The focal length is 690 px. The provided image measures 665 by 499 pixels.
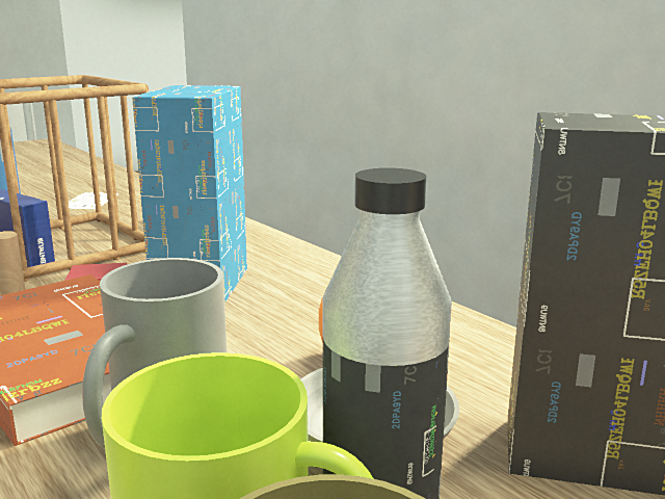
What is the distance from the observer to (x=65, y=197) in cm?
68.6

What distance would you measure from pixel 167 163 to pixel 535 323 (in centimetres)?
34.7

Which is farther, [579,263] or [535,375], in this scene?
[535,375]

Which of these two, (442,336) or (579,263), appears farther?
(579,263)

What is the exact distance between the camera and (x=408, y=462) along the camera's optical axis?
306 mm

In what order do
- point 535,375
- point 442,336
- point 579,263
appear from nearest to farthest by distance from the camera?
point 442,336
point 579,263
point 535,375

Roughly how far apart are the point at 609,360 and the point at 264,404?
180 mm

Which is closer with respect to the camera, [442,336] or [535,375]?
[442,336]

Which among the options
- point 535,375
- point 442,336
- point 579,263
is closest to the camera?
point 442,336

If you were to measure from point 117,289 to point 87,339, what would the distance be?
0.102 metres

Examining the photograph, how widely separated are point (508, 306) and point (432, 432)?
29.03 inches

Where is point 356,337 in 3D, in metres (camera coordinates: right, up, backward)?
(0.010, -0.037, -0.289)

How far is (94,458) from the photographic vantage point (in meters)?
0.408

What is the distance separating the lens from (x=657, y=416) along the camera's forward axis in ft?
1.204

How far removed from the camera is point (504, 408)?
46.5cm

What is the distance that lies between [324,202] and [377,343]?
103.9 centimetres

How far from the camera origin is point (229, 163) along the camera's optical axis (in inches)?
24.59

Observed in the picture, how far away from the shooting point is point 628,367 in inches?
14.26

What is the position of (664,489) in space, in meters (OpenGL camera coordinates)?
(0.181, -0.130, -0.379)

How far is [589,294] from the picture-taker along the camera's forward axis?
1.163 feet

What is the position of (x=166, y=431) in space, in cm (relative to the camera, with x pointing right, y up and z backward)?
(-8.3, -9.1, -34.3)

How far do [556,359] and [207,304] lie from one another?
191 mm

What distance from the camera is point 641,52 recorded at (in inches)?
31.13
